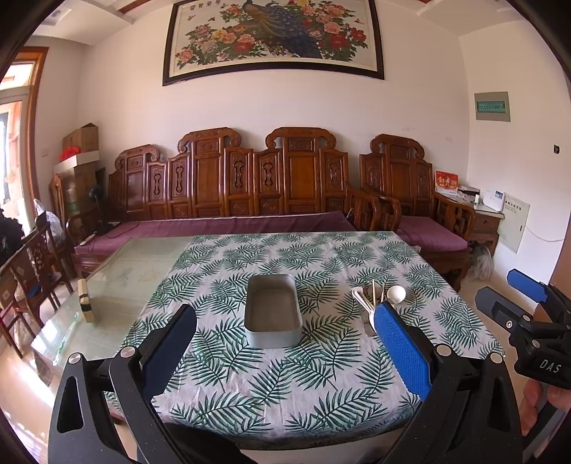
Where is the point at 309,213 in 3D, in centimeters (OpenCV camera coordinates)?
(17.7, -22.0, 160.7)

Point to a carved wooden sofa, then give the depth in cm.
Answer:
(250, 186), 156.1 cm

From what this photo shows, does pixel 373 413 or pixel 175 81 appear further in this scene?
pixel 175 81

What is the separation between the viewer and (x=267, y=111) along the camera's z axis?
143.3cm

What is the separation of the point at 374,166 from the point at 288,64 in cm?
104.8

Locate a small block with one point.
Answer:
[86,300]

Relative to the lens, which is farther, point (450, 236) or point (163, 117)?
point (163, 117)

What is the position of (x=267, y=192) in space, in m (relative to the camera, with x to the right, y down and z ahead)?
(-0.133, -0.371, 1.571)

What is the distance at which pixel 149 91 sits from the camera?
127.2 cm

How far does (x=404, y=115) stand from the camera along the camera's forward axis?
4.619 feet

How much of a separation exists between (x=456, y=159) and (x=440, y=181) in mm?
382

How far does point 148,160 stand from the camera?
1.49m

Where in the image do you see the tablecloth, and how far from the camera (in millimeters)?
(293,386), 344 millimeters

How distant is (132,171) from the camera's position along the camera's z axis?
59.27 inches

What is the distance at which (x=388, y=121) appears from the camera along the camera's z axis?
1.44 meters

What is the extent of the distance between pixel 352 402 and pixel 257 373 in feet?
0.62

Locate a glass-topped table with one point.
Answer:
(118, 286)

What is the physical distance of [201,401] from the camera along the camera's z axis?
299 mm

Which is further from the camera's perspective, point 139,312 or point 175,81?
point 175,81

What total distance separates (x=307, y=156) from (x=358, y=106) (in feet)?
1.99

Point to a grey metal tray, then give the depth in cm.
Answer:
(273, 316), 51.9 cm

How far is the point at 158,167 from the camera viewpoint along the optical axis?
1.51 m
